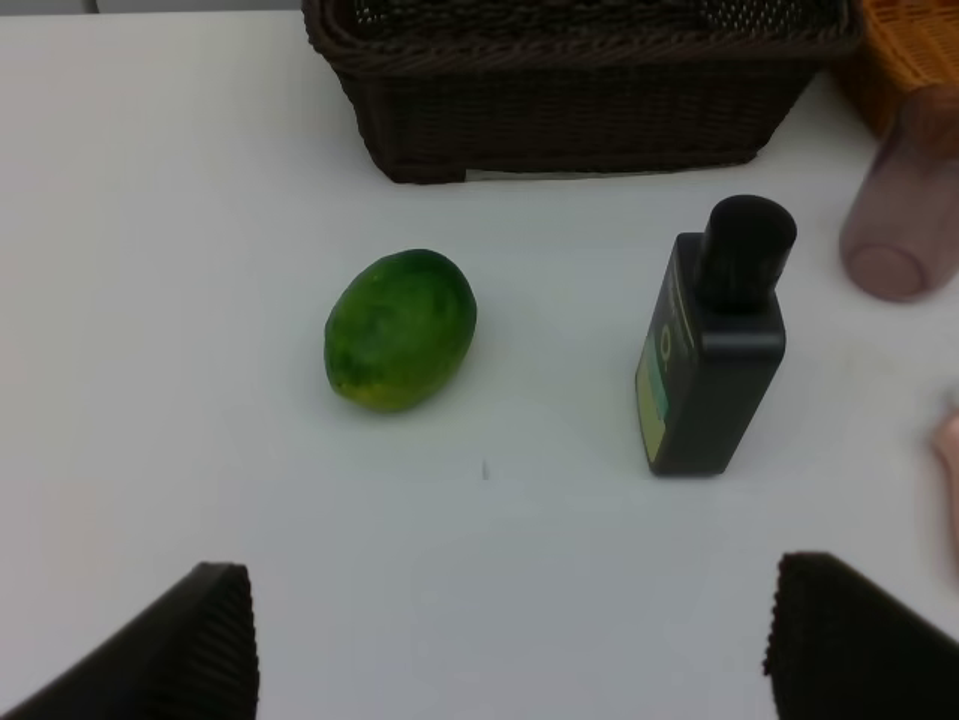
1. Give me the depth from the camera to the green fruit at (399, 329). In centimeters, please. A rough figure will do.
roughly 39 cm
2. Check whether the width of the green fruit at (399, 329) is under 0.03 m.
nope
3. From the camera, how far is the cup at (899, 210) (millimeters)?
roughly 459 mm
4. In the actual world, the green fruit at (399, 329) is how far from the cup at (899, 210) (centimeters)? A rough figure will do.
roughly 26 cm
